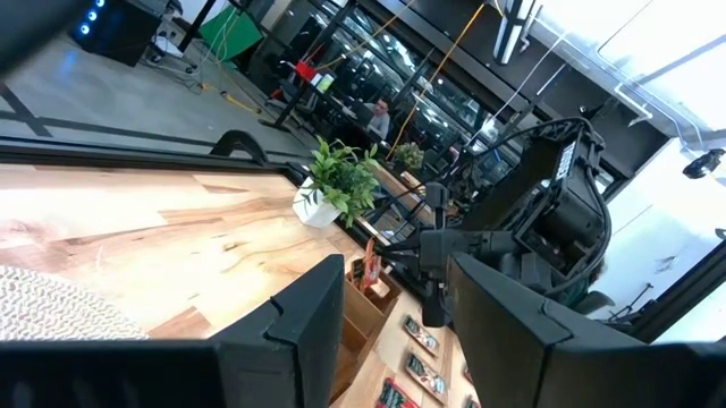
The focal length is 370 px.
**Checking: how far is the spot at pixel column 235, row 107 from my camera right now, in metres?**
3.98m.

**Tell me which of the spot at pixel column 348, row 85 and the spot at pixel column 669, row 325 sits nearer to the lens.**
The spot at pixel column 669, row 325.

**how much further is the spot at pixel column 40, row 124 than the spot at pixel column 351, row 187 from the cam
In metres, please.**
1.08m.

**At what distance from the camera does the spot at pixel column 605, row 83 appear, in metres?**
3.47m.

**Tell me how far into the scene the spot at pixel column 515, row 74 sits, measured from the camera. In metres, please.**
3.61m.

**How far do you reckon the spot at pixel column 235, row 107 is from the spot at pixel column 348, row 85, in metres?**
1.29m.

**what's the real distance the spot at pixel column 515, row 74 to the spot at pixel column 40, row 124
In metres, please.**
3.69m.

